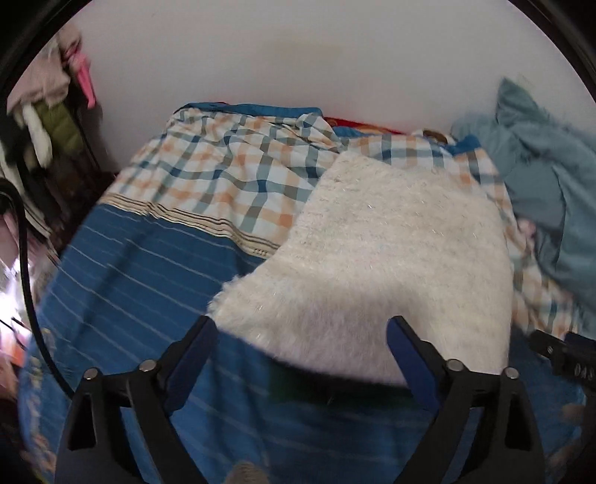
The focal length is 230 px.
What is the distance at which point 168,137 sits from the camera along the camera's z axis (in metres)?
0.536

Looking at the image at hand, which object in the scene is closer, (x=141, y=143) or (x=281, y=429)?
(x=281, y=429)

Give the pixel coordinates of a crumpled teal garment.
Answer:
[551, 178]

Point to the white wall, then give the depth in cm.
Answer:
(298,56), 51.4 cm

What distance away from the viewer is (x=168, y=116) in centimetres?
75.8

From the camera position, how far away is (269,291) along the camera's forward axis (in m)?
0.197

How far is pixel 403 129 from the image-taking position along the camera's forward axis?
0.637 metres

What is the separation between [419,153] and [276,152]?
34.7 centimetres

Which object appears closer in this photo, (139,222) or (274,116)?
(139,222)

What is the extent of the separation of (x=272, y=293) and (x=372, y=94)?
70.3cm

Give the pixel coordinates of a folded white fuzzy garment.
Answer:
[372, 268]

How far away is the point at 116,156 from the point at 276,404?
1556 mm

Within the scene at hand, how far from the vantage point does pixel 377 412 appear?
237 millimetres

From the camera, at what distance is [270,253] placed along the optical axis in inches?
15.33

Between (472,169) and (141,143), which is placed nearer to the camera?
(472,169)

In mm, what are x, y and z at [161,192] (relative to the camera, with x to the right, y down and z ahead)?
(-316, -139, 441)

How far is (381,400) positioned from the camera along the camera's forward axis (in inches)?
9.69

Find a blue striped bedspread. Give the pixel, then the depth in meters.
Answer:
[130,282], 0.322 meters

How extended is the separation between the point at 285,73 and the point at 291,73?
17 millimetres

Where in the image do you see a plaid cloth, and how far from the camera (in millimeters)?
(231, 174), 473 millimeters

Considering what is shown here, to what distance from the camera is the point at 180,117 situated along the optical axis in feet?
1.999

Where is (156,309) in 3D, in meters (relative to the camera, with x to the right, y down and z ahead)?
(-0.228, 0.090, 0.304)
